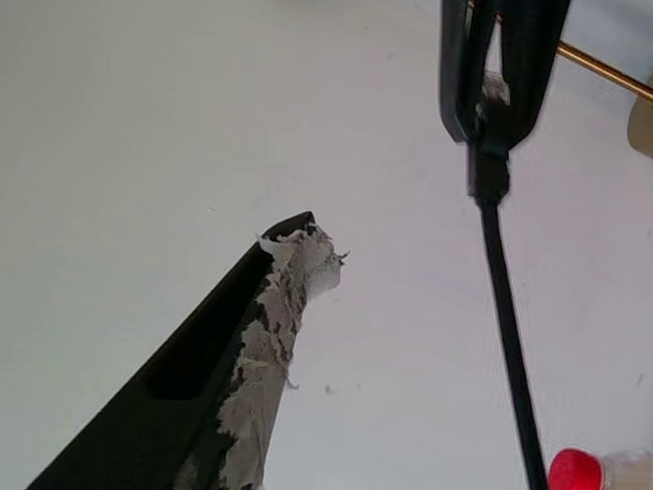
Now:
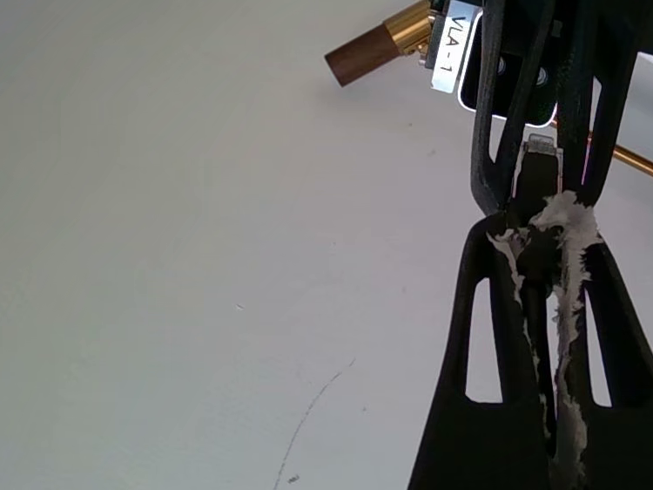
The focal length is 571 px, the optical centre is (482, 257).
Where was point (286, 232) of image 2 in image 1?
[251, 137]
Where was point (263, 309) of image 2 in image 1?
[235, 213]
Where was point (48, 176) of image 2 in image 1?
[2, 84]
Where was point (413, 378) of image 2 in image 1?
[381, 272]
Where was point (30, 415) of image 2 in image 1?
[26, 314]
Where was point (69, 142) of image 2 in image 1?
[18, 48]
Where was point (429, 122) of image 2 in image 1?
[385, 24]
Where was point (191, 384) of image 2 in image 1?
[174, 283]
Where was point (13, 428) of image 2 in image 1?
[12, 326]
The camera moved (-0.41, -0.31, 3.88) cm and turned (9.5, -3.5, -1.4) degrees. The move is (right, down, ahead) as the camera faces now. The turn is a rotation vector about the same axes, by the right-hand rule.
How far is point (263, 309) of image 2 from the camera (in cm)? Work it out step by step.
Match in image 1: (235, 213)
Lens distortion: small
Without the rotation = (235, 213) rotated by (-9.5, 3.5, 1.4) degrees = (275, 302)
Parallax in x = 275 - 263 = 12 px
Pixels from centre = 275 - 482 = -207 px
Depth = (focal length * move right - pixels from centre * move ahead) / parallax = (571 * (-0.41) - (-207) * 3.88) / 12 = (-234.11 - (-803.16)) / 12 = 569.05 / 12 = 47.4 cm
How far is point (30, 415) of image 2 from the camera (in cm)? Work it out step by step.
Match in image 1: (26, 314)
Lens distortion: small
Without the rotation = (26, 314) rotated by (-9.5, 3.5, 1.4) degrees = (66, 396)
Parallax in x = 66 - 30 = 36 px
Pixels from centre = 66 - 482 = -416 px
Depth = (focal length * move right - pixels from centre * move ahead) / parallax = (571 * (-0.41) - (-416) * 3.88) / 36 = (-234.11 - (-1614.08)) / 36 = 1379.97 / 36 = 38.3 cm
